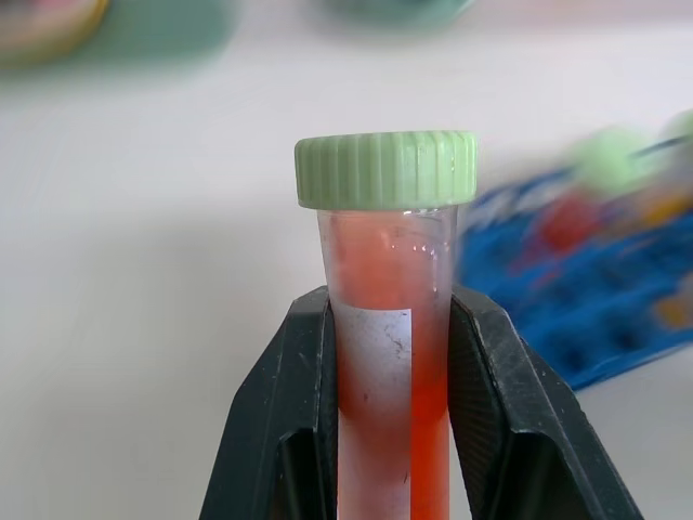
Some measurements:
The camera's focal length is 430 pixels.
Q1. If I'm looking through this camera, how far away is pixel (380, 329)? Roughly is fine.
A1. Its depth is about 8 cm.

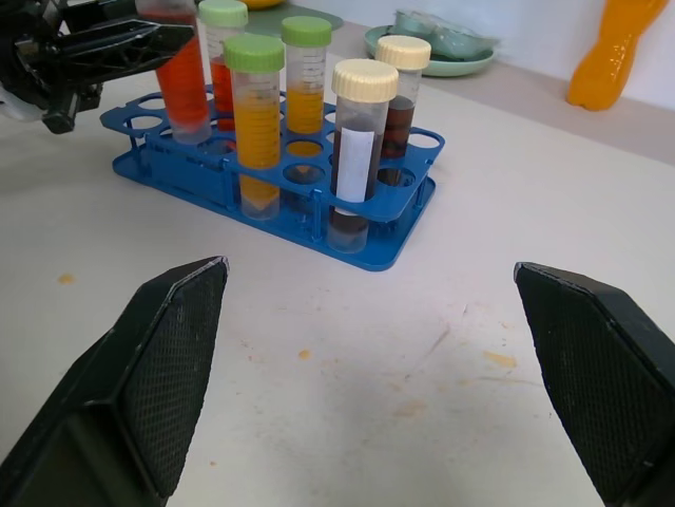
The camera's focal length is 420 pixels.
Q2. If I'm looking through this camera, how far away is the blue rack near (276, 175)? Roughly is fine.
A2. Its depth is about 27 cm.

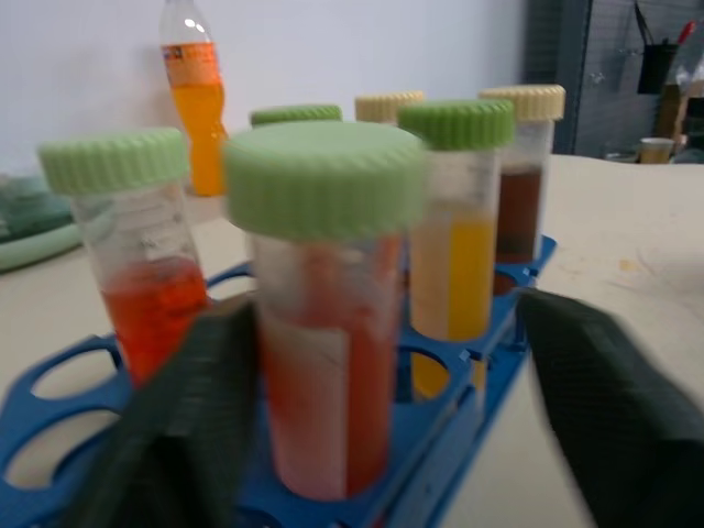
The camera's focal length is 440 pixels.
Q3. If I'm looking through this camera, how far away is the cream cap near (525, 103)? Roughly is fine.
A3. Its depth is about 16 cm.

